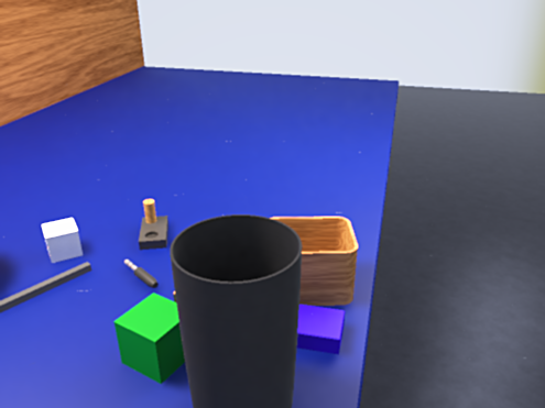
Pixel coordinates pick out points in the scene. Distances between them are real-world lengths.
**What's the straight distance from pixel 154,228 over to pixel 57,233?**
Roughly 12.3 cm

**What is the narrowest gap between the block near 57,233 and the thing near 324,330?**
Roughly 29.2 cm

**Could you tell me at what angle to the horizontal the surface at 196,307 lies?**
Roughly 89°

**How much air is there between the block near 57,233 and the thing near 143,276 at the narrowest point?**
Roughly 6.6 cm

